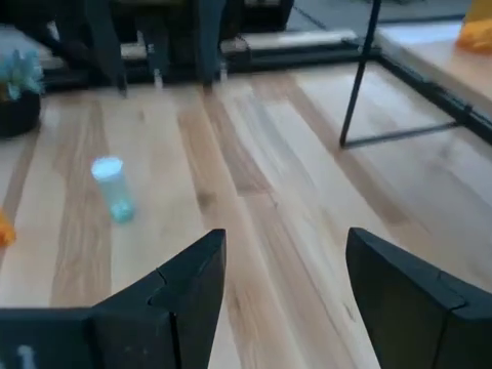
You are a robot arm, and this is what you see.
camera depth of the pale green bottle: 29.7 centimeters.
object width the pale green bottle: 2.2 centimeters.
length of the pale green bottle: 6.7 centimeters.
